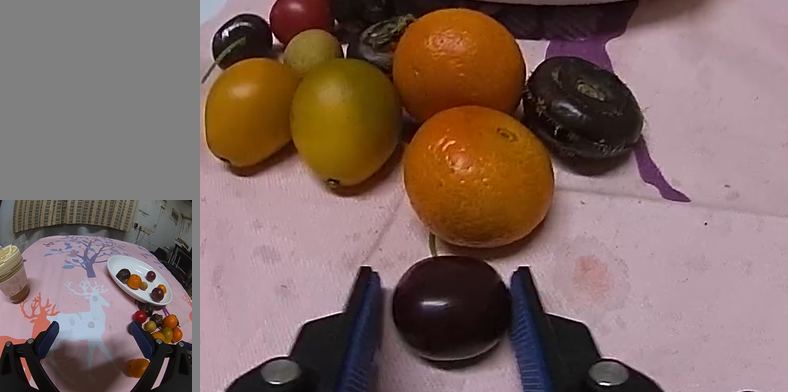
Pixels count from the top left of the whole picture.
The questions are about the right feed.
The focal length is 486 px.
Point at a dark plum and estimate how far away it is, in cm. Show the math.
Location: (452, 309)
Opposite edges: (399, 334), (504, 282)
Span in the image = sqrt((504 - 399)^2 + (334 - 282)^2) = 117 px
True span: about 2.9 cm
Distance = focal length * true span / span in the image = 486 * 2.9 / 117 = 12.0 cm
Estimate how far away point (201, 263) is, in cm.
14.5
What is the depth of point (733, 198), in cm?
14.6
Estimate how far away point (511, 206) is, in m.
0.126
